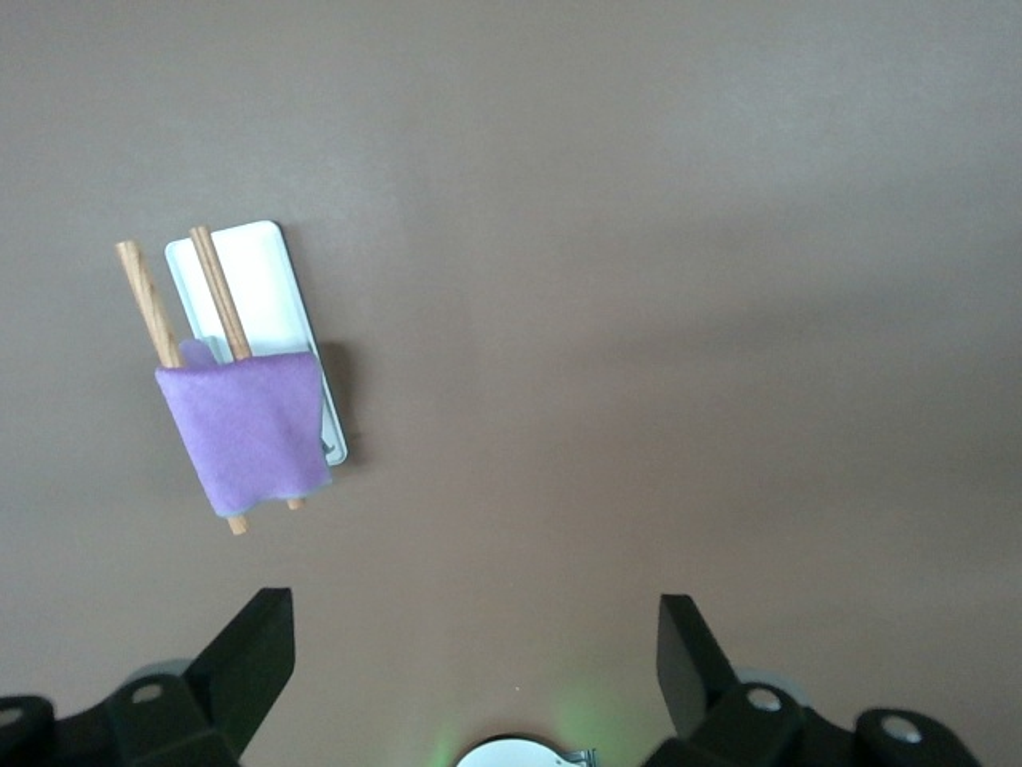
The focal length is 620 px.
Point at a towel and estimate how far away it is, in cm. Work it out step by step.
Location: (246, 414)
Edge pixels: (182, 436), (321, 398)
Apparent span = √((321 − 182)² + (436 − 398)²) = 144 px
Physical span ≈ 11.0 cm
Distance = focal length × physical span / apparent span = 620 × 11.0 / 144 = 47.4 cm
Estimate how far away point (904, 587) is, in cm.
67.6
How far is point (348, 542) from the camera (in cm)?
64.7
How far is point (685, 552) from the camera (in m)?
0.658
